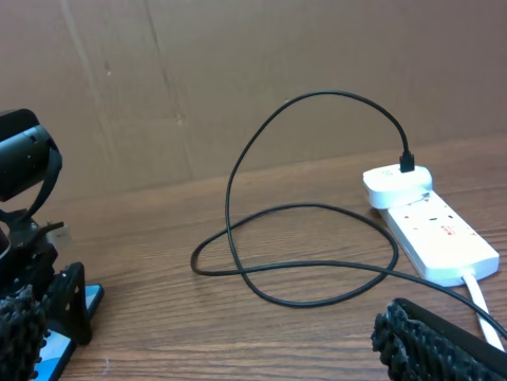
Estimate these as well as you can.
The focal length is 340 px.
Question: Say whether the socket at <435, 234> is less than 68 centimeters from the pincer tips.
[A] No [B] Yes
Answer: [B] Yes

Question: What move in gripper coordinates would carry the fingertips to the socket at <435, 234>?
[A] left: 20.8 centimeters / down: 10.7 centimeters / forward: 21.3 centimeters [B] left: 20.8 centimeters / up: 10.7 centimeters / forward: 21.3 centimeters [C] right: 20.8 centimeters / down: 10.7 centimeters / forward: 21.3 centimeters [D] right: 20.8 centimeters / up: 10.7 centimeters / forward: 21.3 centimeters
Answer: [C] right: 20.8 centimeters / down: 10.7 centimeters / forward: 21.3 centimeters

